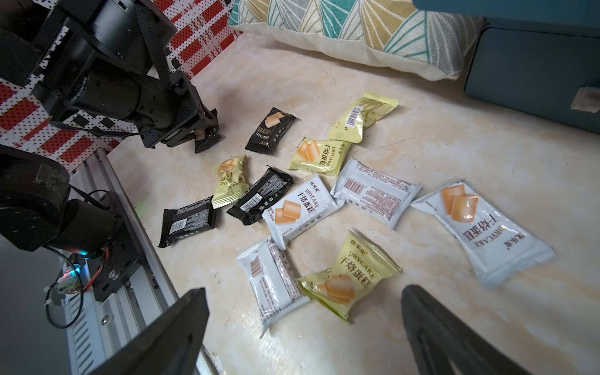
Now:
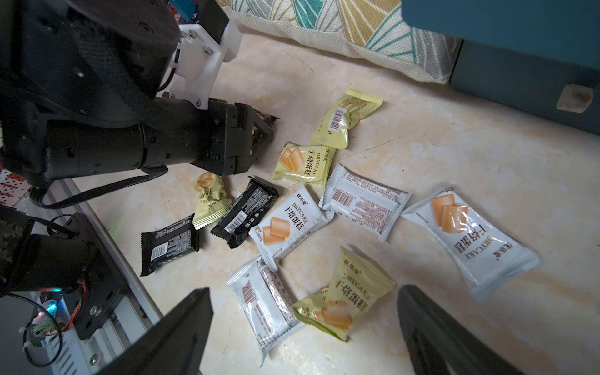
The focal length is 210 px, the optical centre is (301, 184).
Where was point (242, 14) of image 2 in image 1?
[276, 28]
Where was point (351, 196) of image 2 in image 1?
[362, 185]
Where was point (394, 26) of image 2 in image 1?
[410, 29]
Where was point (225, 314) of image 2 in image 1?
[231, 289]
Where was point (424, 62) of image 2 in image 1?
[437, 60]
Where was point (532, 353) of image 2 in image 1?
[547, 350]
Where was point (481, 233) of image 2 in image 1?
[491, 223]
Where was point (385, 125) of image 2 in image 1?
[400, 126]
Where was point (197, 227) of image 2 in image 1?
[215, 206]
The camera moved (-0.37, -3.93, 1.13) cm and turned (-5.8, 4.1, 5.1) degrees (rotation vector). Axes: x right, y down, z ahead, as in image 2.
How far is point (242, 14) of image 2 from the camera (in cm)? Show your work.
Same point in image 1: (276, 28)
Lens distortion: small, but non-square pixels can throw off triangulation
Depth ≈ 31.4 cm
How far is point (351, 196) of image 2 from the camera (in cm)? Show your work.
Same point in image 1: (362, 185)
Lens distortion: small
Without the rotation = (362, 185) rotated by (5.8, -4.1, -5.1) degrees = (345, 159)
Disparity in y = 159 − 196 = -37 px
Pixels from centre = 159 − 184 = -25 px
Depth = (focal length × move down − pixels from centre × move ahead) / disparity = (210 × (-3.93) − (-25) × 1.13) / (-37) = (-825.3 − (-28.25)) / (-37) = -797.05 / (-37) = 21.5 cm
